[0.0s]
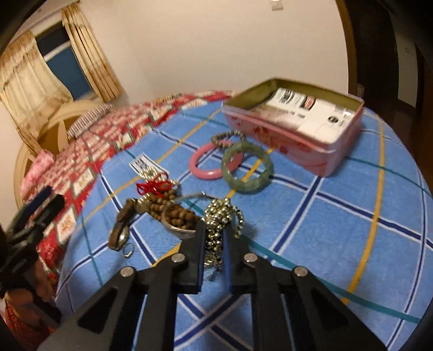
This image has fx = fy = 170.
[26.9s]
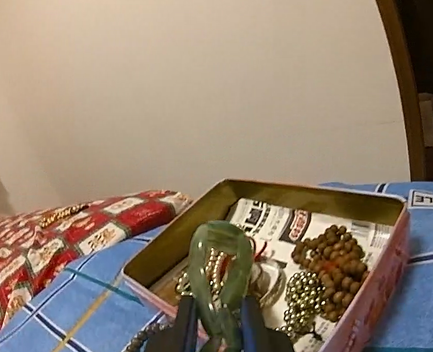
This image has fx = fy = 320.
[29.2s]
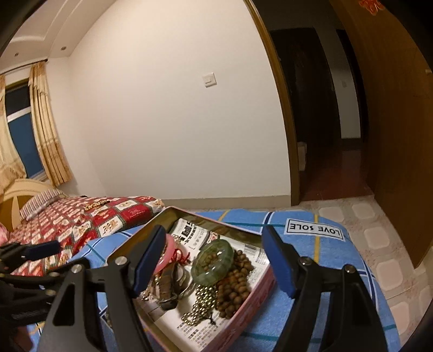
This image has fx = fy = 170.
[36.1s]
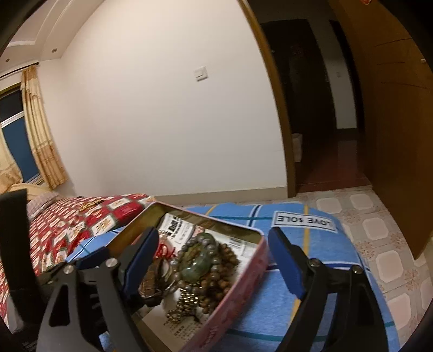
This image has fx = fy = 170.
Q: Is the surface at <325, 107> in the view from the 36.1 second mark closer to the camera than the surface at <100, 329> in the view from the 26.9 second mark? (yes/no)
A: no
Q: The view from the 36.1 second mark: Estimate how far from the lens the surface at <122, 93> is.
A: about 1213 millimeters
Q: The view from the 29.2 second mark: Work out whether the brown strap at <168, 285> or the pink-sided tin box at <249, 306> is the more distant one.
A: the brown strap
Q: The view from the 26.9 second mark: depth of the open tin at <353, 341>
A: about 144 millimeters
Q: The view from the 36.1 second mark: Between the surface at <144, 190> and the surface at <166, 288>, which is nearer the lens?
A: the surface at <166, 288>
